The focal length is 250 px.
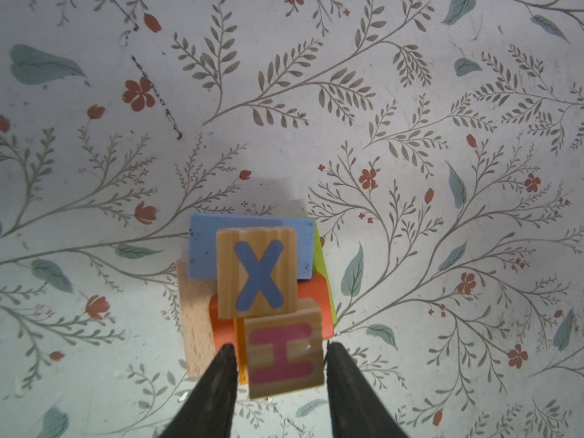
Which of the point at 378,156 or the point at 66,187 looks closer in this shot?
the point at 66,187

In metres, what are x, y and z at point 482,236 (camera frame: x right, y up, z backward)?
(0.141, -0.012, -0.187)

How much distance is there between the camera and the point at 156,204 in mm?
136

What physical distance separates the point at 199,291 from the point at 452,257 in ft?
0.571

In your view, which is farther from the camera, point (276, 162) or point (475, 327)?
point (475, 327)

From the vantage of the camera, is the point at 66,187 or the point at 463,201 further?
the point at 463,201

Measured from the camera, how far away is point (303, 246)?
0.407 feet

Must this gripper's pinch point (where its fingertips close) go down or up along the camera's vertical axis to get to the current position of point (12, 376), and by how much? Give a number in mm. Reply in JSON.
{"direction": "down", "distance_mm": 27}

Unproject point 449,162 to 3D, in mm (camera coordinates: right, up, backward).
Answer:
(112, 37, -178)

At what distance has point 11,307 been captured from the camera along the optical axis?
0.122 m

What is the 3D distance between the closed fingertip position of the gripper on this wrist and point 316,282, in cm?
4.1

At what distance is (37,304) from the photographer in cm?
12.5

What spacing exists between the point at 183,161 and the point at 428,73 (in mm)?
171

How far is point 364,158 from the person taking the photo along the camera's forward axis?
0.163 metres

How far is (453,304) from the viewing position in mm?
184

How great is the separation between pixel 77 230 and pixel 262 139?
11.0 centimetres

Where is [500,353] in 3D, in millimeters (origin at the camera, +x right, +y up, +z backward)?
(161, -97, -196)

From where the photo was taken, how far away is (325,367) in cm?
10.2

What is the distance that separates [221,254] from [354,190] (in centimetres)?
10.4

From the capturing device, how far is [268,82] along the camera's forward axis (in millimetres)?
146

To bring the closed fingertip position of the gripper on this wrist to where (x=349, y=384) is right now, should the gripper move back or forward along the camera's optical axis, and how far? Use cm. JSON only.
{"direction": "back", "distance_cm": 2.4}

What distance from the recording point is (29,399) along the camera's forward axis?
0.413ft

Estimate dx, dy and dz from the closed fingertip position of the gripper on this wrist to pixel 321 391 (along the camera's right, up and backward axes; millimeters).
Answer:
(23, -57, -69)

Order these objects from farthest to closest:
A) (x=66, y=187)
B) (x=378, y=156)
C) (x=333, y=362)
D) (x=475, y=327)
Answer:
(x=475, y=327) > (x=378, y=156) > (x=66, y=187) > (x=333, y=362)

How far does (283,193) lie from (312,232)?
0.121ft

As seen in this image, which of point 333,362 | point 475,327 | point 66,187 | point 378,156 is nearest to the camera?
point 333,362

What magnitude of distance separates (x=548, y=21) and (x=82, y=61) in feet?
1.042
